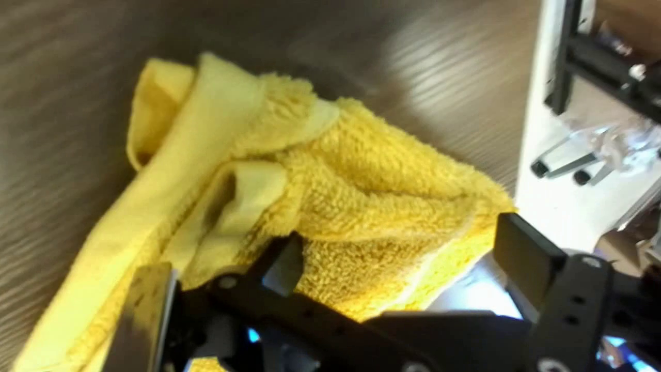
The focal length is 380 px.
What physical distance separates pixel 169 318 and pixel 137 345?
0.034ft

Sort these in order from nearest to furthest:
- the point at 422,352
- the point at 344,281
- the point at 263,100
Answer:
1. the point at 422,352
2. the point at 263,100
3. the point at 344,281

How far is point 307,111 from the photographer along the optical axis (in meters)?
0.12

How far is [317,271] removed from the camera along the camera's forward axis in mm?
155

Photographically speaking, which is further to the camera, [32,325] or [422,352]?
[32,325]

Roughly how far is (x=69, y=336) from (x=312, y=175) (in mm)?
100

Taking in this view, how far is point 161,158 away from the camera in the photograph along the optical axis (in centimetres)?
10.3

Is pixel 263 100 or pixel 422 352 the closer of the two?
pixel 422 352

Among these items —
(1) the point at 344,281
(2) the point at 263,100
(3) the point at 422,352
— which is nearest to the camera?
(3) the point at 422,352

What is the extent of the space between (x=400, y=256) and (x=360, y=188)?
0.04m

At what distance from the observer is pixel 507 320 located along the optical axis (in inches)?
3.70

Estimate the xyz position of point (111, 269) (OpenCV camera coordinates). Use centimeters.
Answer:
(-6.8, 2.6, 11.8)

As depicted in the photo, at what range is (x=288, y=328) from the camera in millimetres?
92

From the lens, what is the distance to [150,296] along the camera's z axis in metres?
0.10

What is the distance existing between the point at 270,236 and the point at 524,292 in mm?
95

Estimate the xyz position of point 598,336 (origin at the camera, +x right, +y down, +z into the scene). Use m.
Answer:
(0.056, 0.031, 0.079)

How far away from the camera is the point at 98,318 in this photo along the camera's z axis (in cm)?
12.9

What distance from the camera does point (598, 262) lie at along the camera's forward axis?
0.382 feet

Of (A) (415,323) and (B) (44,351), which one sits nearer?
(A) (415,323)

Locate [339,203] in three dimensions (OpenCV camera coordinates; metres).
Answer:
(0.003, 0.006, 0.133)

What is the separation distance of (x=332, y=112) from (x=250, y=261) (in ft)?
0.20

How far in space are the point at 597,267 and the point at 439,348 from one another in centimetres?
6.5

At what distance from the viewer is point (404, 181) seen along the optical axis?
0.14m
